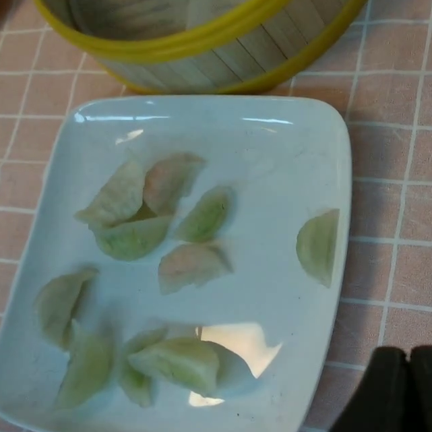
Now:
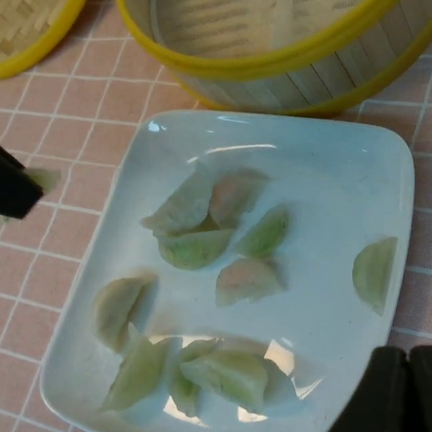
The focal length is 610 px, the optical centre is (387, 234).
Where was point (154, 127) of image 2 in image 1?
[80, 118]
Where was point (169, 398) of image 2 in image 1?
[121, 391]
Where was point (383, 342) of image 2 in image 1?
[333, 315]
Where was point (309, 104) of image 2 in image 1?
[239, 80]
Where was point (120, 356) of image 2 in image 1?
[67, 354]
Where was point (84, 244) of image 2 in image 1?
[20, 244]
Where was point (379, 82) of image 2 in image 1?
[309, 53]
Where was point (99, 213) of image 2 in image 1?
[32, 212]
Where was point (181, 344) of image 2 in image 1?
[128, 336]
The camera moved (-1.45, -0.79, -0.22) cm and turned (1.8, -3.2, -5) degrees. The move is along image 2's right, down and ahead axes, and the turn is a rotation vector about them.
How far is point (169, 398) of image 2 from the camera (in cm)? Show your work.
In image 1: (121, 391)
Lens distortion: small
Corrected for the turn = (121, 391) rotated by (-1.8, 3.2, 5) degrees = (146, 386)
Shift in x = 146 - 169 = -23 px
Pixels from centre = 146 - 387 = -241 px
Depth = (focal length × move right - pixels from centre × move ahead) / shift = (610 × (-1.45) - (-241) × (-0.22)) / (-23) = (-884.5 - 53.02) / (-23) = -937.52 / (-23) = 40.8 cm
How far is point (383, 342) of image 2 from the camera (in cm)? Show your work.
In image 1: (333, 315)
Lens distortion: small
Corrected for the turn = (333, 315) rotated by (-1.8, 3.2, 5) degrees = (359, 331)
Shift in x = 359 - 383 = -24 px
Pixels from centre = 359 - 387 = -28 px
Depth = (focal length × move right - pixels from centre × move ahead) / shift = (610 × (-1.45) - (-28) × (-0.22)) / (-24) = (-884.5 - 6.16) / (-24) = -890.66 / (-24) = 37.1 cm
